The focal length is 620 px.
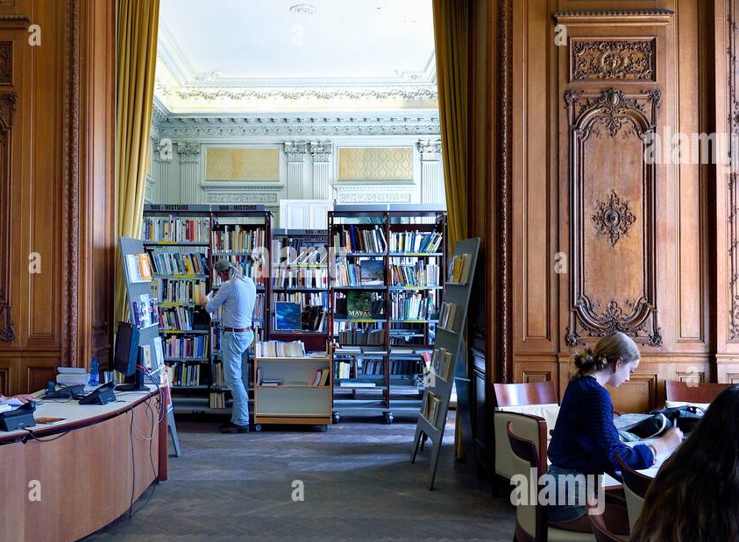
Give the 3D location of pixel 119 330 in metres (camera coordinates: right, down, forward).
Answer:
(-1.88, 0.45, 4.49)

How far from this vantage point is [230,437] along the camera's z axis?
6.62m

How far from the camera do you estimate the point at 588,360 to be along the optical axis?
3.17 m

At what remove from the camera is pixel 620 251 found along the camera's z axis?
5.10m

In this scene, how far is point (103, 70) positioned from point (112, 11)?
0.63 metres

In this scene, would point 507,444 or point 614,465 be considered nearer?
point 614,465

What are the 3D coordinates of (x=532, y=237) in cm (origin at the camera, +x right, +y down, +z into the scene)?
(125, -25, 508)

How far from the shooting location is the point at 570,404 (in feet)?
10.0

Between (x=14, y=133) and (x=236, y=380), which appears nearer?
(x=14, y=133)

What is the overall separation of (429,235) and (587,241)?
3.21 metres

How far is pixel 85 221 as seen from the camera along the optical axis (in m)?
4.98

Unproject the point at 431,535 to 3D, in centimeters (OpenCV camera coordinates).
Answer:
(40, 172, 402)

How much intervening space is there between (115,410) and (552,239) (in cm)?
348

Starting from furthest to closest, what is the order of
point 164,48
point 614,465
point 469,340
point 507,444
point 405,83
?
point 405,83, point 164,48, point 469,340, point 507,444, point 614,465

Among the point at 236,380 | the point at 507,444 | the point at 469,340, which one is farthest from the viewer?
the point at 236,380

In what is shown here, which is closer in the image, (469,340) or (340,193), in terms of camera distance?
(469,340)

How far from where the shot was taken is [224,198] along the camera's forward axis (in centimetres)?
1073

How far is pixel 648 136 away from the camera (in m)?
5.16

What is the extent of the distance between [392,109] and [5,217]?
23.5ft

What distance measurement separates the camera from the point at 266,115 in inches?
414

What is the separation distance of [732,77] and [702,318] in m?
1.85

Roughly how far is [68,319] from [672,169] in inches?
193

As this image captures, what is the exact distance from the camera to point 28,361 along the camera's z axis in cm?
473
